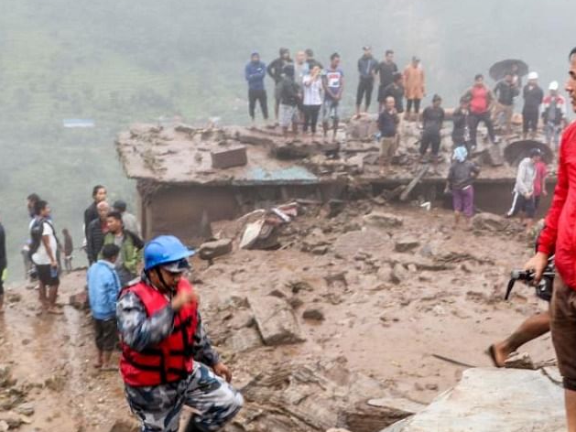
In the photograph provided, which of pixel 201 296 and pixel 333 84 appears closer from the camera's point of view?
pixel 201 296

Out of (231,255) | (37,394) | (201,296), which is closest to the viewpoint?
(37,394)

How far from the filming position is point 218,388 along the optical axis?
4.20 metres

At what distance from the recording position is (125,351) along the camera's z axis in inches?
154

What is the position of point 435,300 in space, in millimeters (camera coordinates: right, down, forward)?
(1921, 1100, 9777)

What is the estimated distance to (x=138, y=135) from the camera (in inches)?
633

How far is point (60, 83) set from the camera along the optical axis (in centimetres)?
5003

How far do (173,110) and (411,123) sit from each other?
32.4 m

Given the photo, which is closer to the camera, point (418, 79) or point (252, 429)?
point (252, 429)

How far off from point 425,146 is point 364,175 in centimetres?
167

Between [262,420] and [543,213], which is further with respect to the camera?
[543,213]

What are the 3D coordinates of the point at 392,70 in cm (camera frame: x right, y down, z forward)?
(223, -309, 1595)

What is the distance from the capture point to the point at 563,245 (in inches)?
108

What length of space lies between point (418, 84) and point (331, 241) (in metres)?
5.96

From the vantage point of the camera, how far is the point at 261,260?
40.0 ft

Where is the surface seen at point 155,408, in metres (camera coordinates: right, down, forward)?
(-0.68, 0.99, 3.95)

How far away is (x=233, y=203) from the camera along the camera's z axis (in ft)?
47.2

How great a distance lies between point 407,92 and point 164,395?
46.2 feet

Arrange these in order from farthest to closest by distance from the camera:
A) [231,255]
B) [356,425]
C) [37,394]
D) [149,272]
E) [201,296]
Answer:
[231,255]
[201,296]
[37,394]
[356,425]
[149,272]

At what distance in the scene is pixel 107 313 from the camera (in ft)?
26.4

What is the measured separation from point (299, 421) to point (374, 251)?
6.73 metres

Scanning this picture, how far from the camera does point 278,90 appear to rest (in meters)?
16.0

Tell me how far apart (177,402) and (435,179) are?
11176mm
